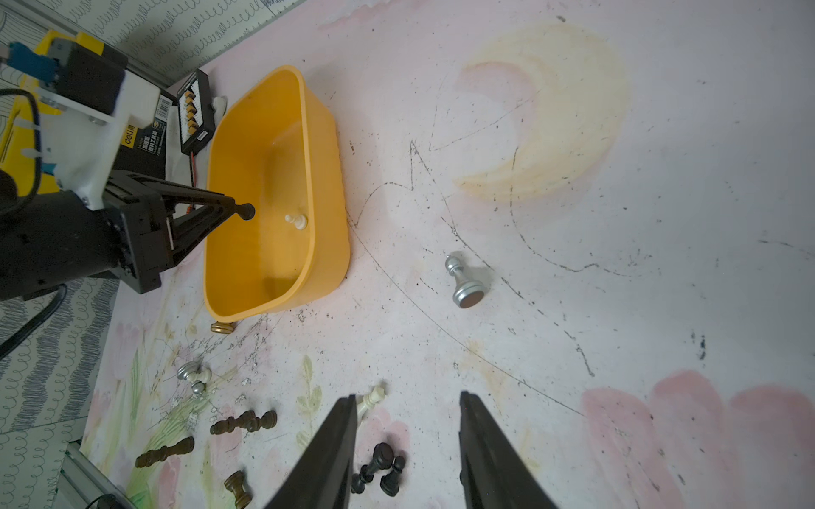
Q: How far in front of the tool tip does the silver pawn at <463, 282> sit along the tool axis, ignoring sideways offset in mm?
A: 118mm
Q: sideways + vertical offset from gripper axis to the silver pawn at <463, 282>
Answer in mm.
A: Right: 44mm, down: 29mm
